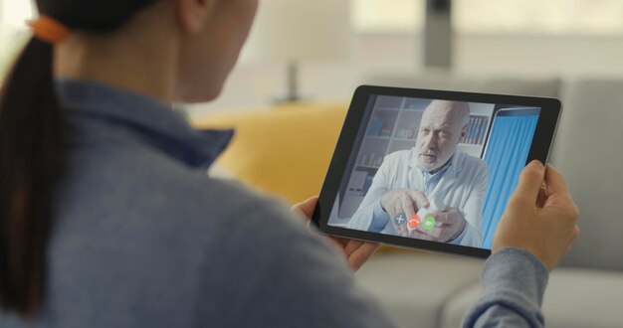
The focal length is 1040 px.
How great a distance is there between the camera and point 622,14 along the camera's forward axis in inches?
156

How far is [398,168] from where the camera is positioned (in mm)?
1381

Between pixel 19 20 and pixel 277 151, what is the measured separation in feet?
5.38

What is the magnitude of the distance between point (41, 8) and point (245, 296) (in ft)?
0.89

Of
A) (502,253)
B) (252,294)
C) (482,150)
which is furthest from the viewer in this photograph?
(482,150)

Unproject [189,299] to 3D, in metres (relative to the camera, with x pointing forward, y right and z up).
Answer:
(0.67, -0.08, -0.09)

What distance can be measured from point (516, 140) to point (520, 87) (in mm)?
1579

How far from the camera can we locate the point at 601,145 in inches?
106

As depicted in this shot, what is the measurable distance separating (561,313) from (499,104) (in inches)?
40.4

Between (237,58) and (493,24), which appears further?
(493,24)

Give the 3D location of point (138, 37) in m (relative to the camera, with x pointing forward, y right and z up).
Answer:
(0.76, -0.13, 0.09)

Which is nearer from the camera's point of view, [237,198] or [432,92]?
[237,198]

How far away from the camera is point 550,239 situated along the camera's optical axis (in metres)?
1.06

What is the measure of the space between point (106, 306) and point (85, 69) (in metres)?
0.18

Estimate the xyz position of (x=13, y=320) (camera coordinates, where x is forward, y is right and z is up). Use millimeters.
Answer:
(733, -210, -110)

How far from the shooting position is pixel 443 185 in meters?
1.34

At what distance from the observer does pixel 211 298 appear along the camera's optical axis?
0.67m

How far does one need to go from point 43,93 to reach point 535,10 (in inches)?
142

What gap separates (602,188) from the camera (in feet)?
8.75

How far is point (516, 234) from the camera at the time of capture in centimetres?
105

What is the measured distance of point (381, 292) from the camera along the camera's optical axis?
2.53m

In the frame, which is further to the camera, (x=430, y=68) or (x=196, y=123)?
(x=430, y=68)

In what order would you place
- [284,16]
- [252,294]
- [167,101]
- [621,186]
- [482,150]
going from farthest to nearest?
[284,16]
[621,186]
[482,150]
[167,101]
[252,294]
